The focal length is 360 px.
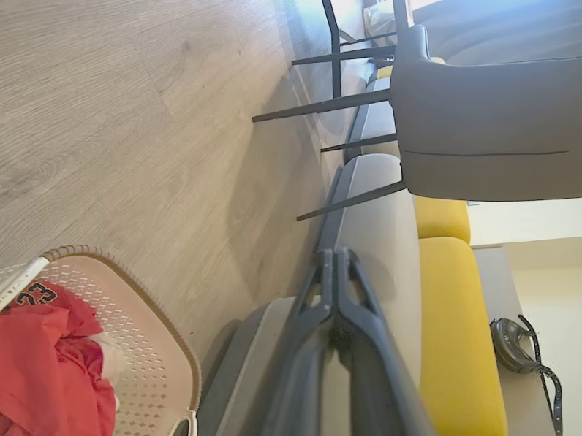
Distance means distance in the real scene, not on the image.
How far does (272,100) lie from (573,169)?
3.035 ft

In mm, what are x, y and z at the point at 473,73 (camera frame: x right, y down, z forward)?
(458, -368, 838)

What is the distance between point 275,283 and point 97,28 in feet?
2.43

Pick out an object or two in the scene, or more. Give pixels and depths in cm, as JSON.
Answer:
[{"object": "grey chair", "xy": [500, 130], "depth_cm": 84.6}, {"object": "basket", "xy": [159, 370], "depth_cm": 50.2}]

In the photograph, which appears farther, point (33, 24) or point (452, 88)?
point (452, 88)

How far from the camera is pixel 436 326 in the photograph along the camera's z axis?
1.64 meters

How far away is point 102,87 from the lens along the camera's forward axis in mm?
626

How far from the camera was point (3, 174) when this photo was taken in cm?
47.9

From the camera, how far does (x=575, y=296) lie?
217.2 cm

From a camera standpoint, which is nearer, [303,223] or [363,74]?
[303,223]

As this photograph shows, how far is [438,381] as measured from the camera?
143.8cm

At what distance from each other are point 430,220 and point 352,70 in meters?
1.06

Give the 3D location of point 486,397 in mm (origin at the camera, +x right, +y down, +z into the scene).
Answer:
(794, 740, 1355)

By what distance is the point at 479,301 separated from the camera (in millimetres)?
1719

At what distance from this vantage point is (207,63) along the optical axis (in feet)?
2.95

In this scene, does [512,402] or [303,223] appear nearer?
[303,223]

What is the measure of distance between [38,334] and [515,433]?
171.7cm

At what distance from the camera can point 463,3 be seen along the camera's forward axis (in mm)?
3205
